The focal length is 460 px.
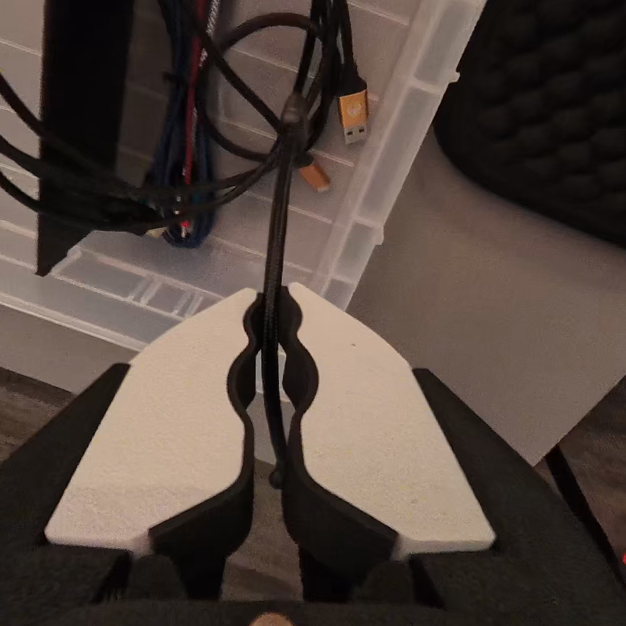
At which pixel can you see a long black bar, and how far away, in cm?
(91, 42), 19.3 cm

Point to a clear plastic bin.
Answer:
(399, 107)

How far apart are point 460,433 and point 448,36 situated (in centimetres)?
16.8

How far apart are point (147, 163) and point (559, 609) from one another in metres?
0.273

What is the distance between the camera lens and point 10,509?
0.204 feet

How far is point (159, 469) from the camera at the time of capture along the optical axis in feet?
0.231

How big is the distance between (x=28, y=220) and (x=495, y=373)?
305mm

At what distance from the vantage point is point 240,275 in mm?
272

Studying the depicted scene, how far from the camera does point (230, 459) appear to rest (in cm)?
7.3

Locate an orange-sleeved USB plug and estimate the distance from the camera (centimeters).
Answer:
(351, 112), 23.5 centimeters

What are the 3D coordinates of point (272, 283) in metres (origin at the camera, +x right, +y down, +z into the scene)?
(-0.012, -0.008, 0.127)

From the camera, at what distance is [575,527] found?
2.69 inches

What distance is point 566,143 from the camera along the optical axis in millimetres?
231

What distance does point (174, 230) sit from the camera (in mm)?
261

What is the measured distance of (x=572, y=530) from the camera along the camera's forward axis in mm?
68

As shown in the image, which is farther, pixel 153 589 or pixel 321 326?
pixel 321 326

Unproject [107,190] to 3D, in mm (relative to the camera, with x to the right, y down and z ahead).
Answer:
(-90, -53, 192)

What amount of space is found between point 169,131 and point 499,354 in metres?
0.243

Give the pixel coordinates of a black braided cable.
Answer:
(278, 225)
